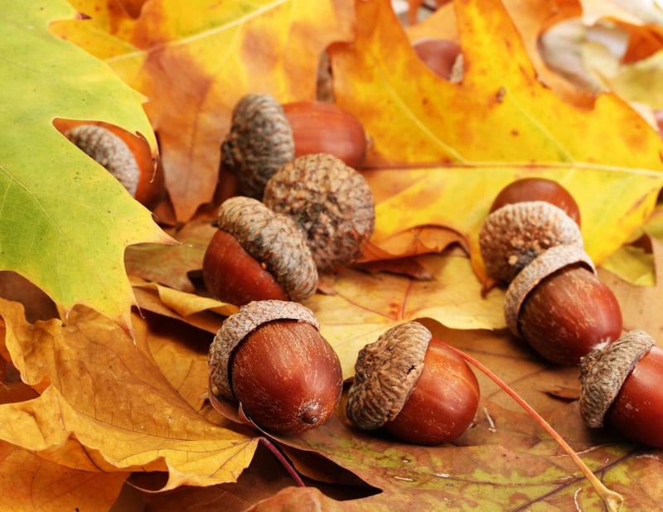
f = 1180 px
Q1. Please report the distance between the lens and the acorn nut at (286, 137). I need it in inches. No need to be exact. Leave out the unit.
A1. 9

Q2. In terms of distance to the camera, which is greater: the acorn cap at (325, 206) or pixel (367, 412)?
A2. acorn cap at (325, 206)

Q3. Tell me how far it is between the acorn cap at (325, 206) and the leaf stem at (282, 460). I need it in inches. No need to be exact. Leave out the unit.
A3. 2

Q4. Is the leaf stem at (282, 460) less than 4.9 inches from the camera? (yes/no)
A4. no

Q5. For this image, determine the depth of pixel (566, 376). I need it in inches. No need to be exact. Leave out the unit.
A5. 8

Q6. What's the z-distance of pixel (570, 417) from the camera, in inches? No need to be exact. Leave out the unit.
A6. 7

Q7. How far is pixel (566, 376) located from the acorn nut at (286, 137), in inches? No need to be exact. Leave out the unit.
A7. 3

